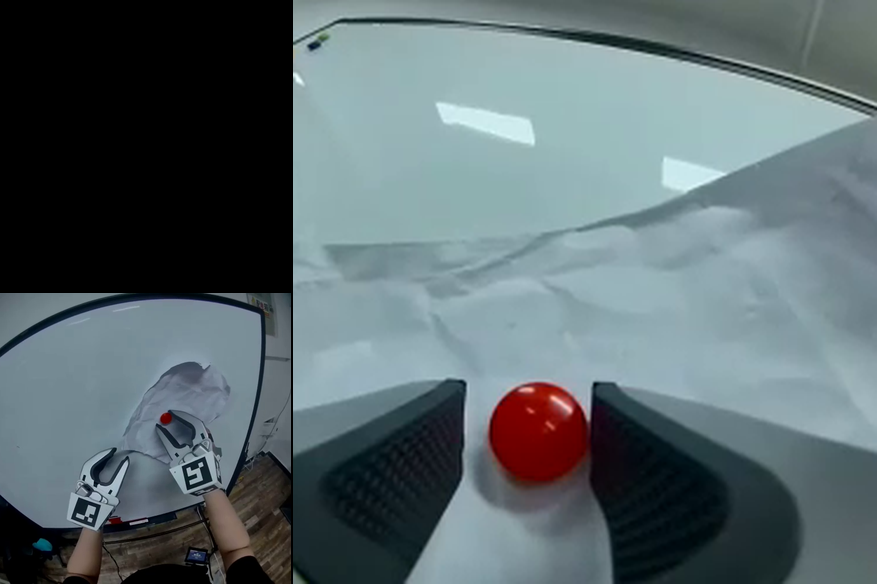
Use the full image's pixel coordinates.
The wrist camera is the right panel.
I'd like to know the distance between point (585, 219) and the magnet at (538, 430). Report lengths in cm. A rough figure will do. About 10 cm, straight-line.
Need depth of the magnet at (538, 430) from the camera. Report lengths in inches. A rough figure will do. The depth is 4 in.
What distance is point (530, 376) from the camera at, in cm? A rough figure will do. It's about 13 cm away.
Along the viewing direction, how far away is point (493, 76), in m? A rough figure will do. 0.26 m or so.
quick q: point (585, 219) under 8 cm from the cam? no
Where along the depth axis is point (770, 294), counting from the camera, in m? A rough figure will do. Looks like 0.13 m.
